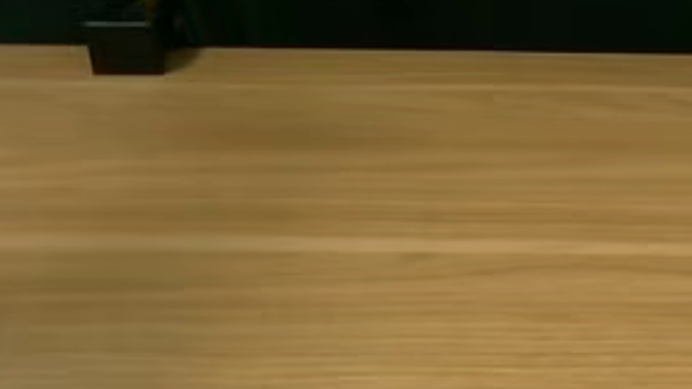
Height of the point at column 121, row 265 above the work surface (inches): 0.0
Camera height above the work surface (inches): 9.4
